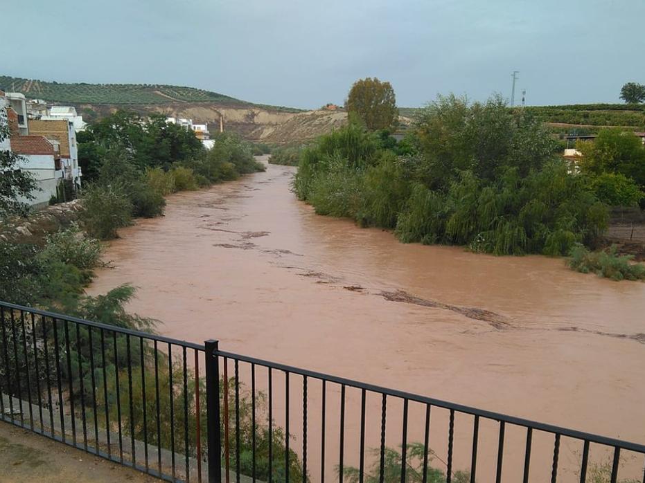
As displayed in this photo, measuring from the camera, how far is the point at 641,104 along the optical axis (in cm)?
7484

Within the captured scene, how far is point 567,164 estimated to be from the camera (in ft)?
75.3

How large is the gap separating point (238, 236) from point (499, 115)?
11.8 meters

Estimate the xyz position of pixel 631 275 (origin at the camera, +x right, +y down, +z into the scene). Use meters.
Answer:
(9.39, 1.02, 17.54)

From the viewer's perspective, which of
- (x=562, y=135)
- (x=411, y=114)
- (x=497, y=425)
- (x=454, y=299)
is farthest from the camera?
(x=562, y=135)

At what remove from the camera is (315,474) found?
21.6ft

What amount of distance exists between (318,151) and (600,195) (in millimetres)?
17426

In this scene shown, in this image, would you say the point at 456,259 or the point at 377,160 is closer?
the point at 456,259

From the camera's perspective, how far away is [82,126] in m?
65.6

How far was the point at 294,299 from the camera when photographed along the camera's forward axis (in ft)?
48.1

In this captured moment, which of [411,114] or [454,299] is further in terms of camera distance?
[411,114]

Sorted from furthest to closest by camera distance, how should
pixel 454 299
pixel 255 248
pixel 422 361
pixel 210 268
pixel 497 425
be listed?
1. pixel 255 248
2. pixel 210 268
3. pixel 454 299
4. pixel 422 361
5. pixel 497 425

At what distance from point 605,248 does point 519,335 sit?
448 inches

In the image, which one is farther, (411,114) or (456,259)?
(411,114)

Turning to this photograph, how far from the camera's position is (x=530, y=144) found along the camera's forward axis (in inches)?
896

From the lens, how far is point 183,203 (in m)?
37.9

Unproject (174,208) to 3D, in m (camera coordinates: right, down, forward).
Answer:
(-8.75, -1.95, 34.71)

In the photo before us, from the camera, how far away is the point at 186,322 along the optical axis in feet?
41.1

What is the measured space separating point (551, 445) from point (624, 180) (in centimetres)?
2635

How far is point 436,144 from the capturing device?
24192 millimetres

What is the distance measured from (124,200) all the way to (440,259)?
13814 millimetres

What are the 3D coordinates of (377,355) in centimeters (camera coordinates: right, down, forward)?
(102, 210, 1070)

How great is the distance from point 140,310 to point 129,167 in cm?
1818
